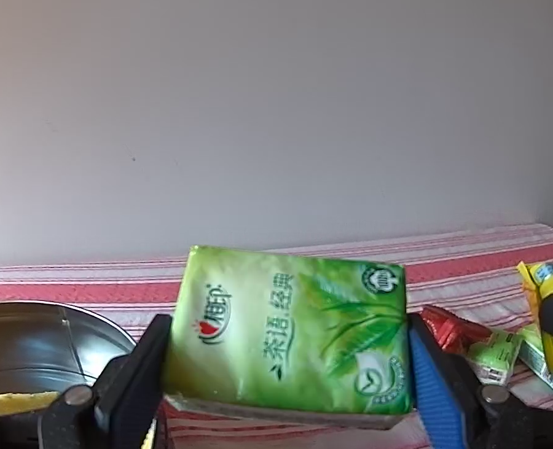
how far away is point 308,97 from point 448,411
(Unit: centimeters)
My estimate is 46 centimeters.

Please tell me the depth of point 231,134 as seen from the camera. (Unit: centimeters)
Its depth is about 48 centimeters.

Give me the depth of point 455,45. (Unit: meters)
Its depth is about 0.48 meters.

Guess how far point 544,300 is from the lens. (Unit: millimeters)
129 millimeters from the camera.

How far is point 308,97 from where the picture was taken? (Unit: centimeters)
48 centimeters from the camera.

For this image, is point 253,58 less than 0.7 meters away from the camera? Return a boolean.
True

